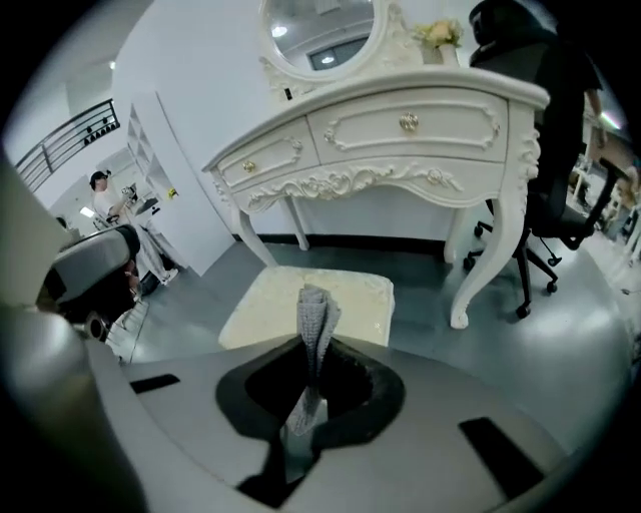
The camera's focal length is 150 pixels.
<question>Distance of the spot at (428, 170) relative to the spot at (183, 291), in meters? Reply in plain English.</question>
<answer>The segment joining the spot at (183, 291) and the spot at (428, 170) has a length of 2.030m.</answer>
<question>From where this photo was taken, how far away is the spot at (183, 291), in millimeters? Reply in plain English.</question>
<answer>Measured from the camera, the spot at (183, 291) is 1284mm away.</answer>
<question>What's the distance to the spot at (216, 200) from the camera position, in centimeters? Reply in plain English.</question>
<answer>The spot at (216, 200) sits 128.3cm from the camera.</answer>
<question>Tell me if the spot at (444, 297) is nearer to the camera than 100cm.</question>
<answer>yes</answer>
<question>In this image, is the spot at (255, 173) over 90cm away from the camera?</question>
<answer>no</answer>
